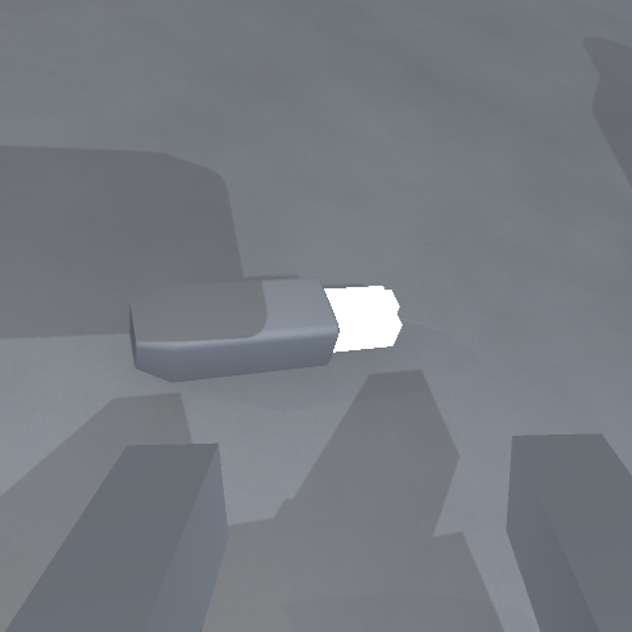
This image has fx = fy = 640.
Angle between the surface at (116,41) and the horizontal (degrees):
0
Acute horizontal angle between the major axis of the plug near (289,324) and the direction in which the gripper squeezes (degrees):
19
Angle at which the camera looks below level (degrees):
45
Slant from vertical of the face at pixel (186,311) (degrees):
90
